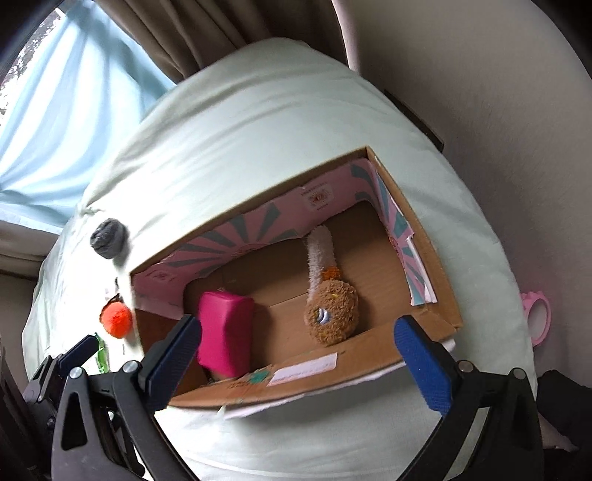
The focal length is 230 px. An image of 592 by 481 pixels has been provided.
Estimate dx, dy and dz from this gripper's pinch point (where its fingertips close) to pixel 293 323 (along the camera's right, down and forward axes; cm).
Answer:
(-0.4, 4.5, 12.0)

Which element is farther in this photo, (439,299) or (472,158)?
(472,158)

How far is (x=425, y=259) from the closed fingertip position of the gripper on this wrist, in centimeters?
10.0

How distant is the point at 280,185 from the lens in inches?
7.37

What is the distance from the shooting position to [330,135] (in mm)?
297

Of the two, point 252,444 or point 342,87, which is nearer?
point 252,444

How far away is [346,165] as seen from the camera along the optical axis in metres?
0.184

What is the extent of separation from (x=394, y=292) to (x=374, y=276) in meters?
0.028

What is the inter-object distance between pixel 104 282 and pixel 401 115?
27.45 inches

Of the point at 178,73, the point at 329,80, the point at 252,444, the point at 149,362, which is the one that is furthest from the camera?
the point at 178,73

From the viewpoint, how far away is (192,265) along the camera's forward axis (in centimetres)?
25.8

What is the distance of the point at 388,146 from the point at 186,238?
0.276 metres

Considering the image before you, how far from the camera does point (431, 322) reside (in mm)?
151

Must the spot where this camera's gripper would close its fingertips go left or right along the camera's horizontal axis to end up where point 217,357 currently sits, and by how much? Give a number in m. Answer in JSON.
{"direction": "left", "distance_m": 0.088}

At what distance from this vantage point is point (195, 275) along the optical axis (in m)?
0.283

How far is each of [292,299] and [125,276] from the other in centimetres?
37.3

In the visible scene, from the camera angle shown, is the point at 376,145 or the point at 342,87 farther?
the point at 342,87

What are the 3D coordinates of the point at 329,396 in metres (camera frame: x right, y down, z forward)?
(0.039, 0.168, 0.223)

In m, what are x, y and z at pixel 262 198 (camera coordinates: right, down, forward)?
(-0.029, -0.047, 0.194)

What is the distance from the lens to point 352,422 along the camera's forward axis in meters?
0.206

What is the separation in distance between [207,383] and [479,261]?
1.222 ft

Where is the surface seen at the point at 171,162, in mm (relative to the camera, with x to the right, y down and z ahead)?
(-255, -185, 391)

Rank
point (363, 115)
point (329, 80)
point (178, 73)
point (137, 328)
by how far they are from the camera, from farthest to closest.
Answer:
1. point (178, 73)
2. point (329, 80)
3. point (363, 115)
4. point (137, 328)

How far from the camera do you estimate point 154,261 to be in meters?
0.225

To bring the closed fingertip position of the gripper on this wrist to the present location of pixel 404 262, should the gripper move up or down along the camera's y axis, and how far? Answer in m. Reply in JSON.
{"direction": "up", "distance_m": 0.027}

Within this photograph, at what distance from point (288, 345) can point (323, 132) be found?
0.294 metres

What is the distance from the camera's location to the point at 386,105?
28.1cm
